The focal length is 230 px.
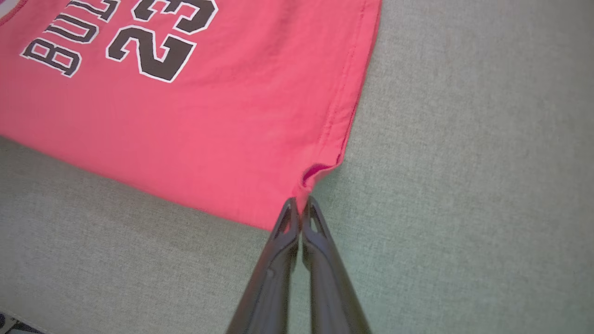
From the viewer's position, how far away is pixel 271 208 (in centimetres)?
15.7

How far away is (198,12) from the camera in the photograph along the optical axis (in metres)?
0.195

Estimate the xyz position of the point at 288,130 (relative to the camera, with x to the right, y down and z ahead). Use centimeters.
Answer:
(-0.6, -4.1, 16.9)

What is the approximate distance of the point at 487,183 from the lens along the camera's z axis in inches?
6.48

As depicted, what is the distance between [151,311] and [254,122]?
16.4 cm

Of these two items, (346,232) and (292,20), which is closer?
(346,232)

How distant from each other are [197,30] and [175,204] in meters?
0.148

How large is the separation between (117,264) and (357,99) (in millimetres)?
226

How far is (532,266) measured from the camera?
0.508 ft

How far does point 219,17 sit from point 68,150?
164mm

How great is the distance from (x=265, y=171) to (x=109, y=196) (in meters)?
0.129

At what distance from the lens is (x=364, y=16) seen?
0.189 metres

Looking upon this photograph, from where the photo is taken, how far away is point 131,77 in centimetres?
18.3

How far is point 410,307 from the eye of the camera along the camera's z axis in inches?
6.12

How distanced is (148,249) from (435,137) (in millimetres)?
234

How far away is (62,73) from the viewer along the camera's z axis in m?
0.186

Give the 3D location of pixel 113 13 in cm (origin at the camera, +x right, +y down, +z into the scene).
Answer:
(-17.0, -15.9, 20.1)

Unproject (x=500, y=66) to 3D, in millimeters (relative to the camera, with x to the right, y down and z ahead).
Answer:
(170, -99, 183)

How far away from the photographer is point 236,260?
166mm
